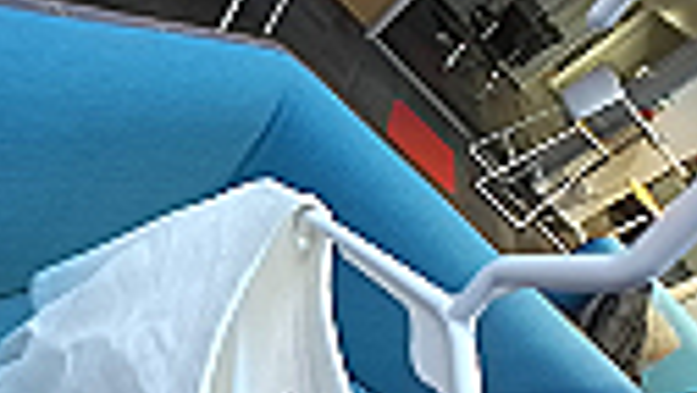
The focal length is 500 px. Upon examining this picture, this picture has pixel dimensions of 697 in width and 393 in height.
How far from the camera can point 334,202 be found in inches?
28.47

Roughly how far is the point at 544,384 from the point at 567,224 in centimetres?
306.5

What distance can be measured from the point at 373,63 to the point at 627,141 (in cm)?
173.2

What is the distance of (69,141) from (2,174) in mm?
61

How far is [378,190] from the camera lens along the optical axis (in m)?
0.73

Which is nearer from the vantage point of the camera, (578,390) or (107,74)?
(107,74)

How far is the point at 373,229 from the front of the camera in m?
0.73

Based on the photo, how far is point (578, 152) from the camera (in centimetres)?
344.1

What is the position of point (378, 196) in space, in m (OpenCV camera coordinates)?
(0.045, 0.001, 0.727)

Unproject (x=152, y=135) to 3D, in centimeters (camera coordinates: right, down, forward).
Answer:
(-21.2, -6.5, 54.8)

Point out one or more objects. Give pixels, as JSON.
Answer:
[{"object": "slim white hanger", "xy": [555, 268]}, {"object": "garment", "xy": [141, 351]}]

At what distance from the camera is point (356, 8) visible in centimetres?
364.4

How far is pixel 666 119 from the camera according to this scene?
329.0 cm

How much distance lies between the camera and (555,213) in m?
3.59

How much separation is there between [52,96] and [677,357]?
1895 mm

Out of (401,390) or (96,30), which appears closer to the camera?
(96,30)

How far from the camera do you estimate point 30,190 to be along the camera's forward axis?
18.96 inches

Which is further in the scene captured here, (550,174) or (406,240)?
(550,174)
